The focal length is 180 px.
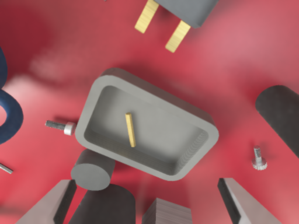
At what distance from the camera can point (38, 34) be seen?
0.426 ft

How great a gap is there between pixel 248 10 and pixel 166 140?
0.11m

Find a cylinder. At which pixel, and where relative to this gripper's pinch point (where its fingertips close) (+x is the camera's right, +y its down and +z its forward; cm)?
(92, 170), offset (-5.0, 1.4, 6.4)

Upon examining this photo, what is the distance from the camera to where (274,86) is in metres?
0.14

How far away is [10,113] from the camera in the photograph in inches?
5.01

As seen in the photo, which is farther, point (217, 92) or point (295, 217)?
point (295, 217)

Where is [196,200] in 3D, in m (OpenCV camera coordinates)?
(0.055, 0.102, 0.212)

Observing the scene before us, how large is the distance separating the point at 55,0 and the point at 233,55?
0.12m

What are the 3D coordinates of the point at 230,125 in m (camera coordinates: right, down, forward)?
(0.069, 0.012, 0.158)

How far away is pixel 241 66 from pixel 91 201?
7.25 inches

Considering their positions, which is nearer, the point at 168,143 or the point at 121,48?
the point at 121,48

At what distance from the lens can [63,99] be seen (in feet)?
0.51

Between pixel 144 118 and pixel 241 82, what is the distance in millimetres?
80

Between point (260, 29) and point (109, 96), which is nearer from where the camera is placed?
point (260, 29)

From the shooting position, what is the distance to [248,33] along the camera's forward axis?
0.396 ft

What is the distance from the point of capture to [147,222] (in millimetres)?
211

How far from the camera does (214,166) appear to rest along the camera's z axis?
0.18 meters

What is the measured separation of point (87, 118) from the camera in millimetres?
142

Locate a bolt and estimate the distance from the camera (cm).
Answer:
[62,126], 16.1 cm

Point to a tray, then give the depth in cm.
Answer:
(152, 126), 16.0 cm
